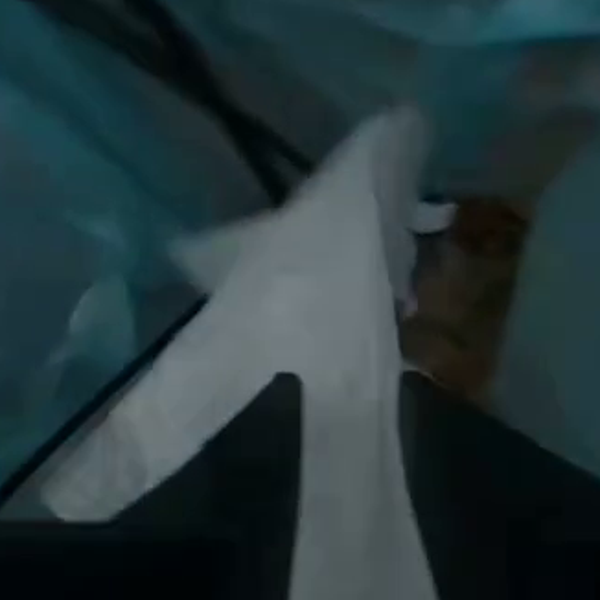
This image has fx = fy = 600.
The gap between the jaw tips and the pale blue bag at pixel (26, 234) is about 4.4 in.
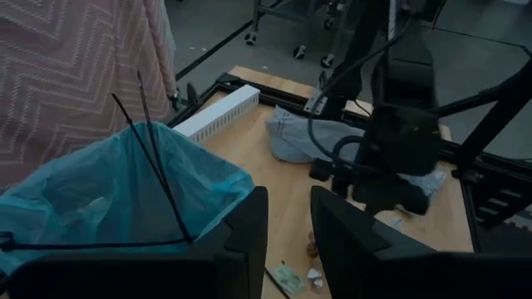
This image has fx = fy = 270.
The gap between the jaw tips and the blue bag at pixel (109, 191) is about 11.9 in.
